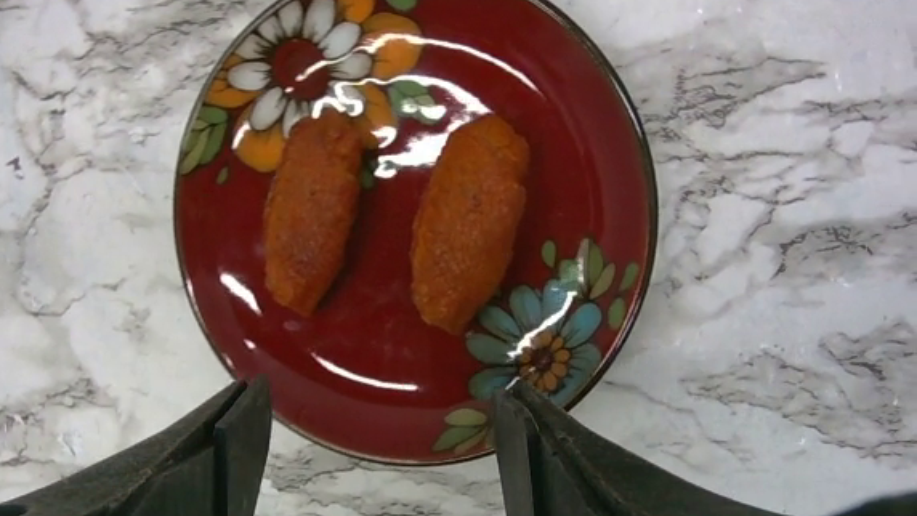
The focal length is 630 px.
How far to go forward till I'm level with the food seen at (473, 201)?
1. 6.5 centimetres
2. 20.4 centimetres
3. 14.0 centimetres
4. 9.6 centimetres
1.
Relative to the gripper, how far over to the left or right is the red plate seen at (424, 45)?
1.1 centimetres right.
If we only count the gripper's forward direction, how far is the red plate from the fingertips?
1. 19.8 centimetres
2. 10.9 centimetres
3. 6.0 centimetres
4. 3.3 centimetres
2.
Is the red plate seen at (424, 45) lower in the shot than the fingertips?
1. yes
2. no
2.
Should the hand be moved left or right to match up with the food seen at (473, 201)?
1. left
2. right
2.
